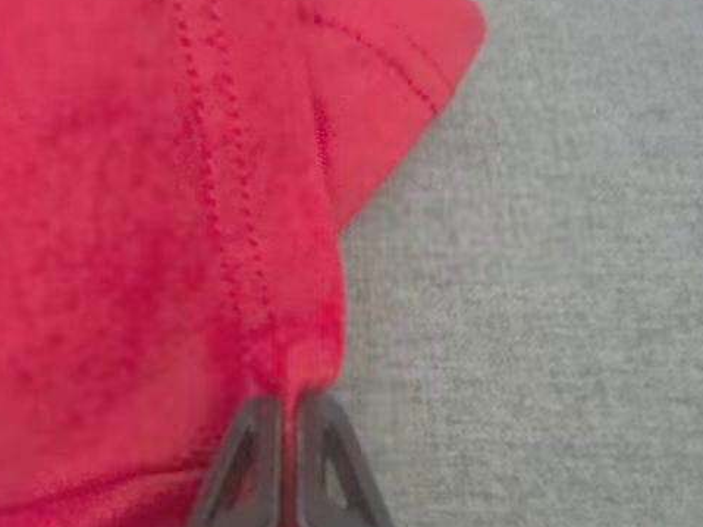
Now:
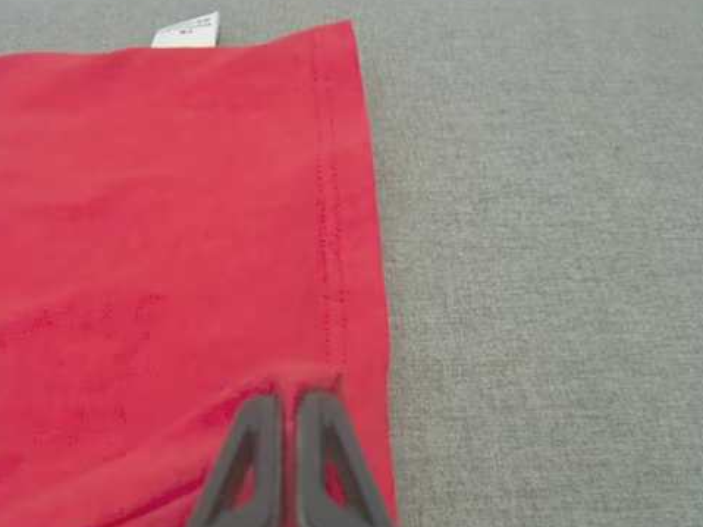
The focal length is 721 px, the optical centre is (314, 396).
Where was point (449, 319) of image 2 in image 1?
out of view
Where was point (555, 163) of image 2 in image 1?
out of view
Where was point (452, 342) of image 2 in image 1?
out of view
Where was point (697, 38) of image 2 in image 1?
out of view
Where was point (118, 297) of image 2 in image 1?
out of view
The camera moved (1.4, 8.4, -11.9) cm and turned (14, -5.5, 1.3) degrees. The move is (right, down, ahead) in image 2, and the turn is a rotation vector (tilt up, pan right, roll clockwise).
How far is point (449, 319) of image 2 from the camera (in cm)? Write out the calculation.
In image 1: out of view, so can't triangulate
Estimated depth ≈ 20.9 cm
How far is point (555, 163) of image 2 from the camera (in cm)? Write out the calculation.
In image 1: out of view, so can't triangulate
Estimated depth ≈ 24.7 cm
